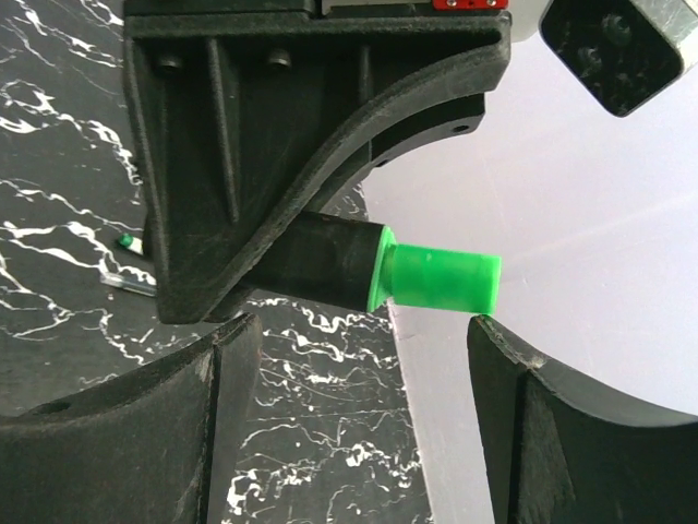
Prompt: Between the surface at (618,176) and the surface at (503,449), which is at greater depth?
Response: the surface at (618,176)

Prompt: I want to know how far the surface at (58,356) is from the surface at (322,325).
Response: 32.9 centimeters

Prompt: how far away is the surface at (322,325) from the camera in this shot
Response: 62.4 centimeters

